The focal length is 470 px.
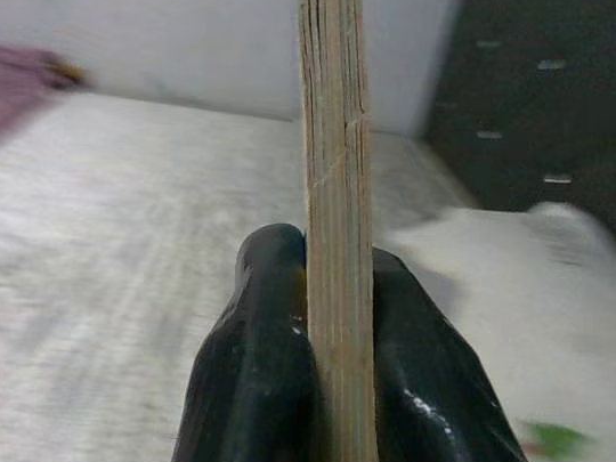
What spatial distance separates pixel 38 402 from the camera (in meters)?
0.497

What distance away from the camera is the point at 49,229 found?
2.509ft

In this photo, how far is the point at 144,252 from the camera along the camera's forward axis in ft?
2.481

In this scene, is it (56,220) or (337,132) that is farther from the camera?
(56,220)

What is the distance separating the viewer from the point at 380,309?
0.070 m

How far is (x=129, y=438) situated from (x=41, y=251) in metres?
0.375

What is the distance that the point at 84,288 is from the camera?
0.660 meters

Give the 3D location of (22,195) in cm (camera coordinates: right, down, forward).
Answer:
(-52.4, -6.5, 83.8)

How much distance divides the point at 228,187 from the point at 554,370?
71.2 centimetres

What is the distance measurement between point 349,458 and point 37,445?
513 mm

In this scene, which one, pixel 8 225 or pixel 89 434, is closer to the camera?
pixel 89 434

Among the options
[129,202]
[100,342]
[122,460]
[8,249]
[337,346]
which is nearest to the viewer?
[337,346]

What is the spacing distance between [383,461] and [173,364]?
55.6cm

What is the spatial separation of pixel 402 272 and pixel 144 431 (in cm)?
49.6

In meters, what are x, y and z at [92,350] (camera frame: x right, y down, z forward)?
(-0.264, 0.147, 0.569)

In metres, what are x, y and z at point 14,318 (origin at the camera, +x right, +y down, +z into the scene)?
(-0.378, 0.113, 0.590)

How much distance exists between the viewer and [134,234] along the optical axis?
0.793 m

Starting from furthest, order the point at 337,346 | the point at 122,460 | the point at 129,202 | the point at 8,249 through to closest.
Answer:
the point at 129,202, the point at 8,249, the point at 122,460, the point at 337,346

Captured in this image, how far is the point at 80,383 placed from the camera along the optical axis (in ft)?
1.726

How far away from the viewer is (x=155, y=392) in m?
0.534

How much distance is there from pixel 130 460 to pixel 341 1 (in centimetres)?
50.5

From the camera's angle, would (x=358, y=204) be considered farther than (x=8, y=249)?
No

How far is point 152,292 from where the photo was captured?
0.678m
